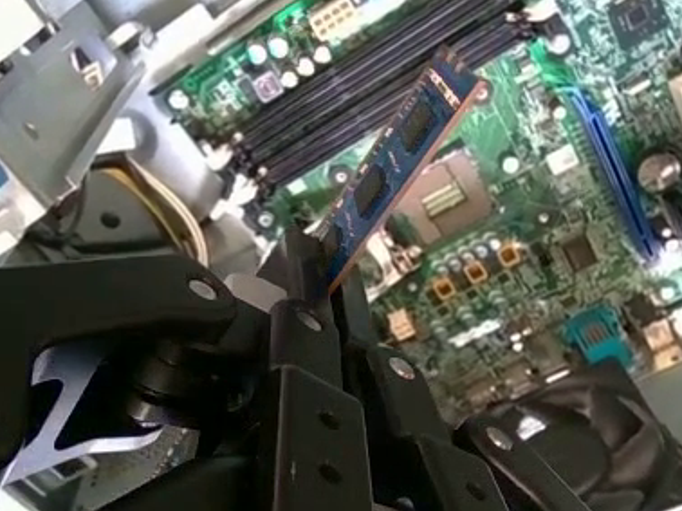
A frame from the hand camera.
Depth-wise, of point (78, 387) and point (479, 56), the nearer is point (78, 387).
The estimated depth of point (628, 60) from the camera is 33.8 centimeters.
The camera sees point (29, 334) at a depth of 8.1 centimeters.
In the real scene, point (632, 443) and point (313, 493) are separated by 27.8 centimeters, point to point.
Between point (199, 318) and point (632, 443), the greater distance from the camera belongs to point (632, 443).
